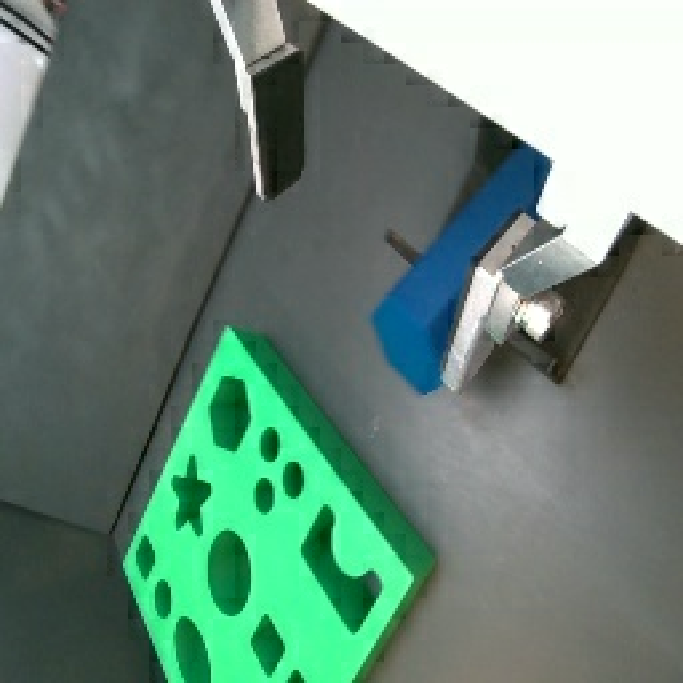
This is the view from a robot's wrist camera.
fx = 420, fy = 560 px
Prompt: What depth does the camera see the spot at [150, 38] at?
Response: 15.7 inches

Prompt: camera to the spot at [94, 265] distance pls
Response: 17.5 inches

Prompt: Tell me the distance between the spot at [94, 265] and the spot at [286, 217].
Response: 8.3 inches

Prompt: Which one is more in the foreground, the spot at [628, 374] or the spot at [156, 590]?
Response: the spot at [628, 374]

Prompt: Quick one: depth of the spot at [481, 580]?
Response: 11.7 inches

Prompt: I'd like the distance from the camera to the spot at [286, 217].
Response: 16.9 inches

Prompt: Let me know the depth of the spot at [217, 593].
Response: 14.5 inches

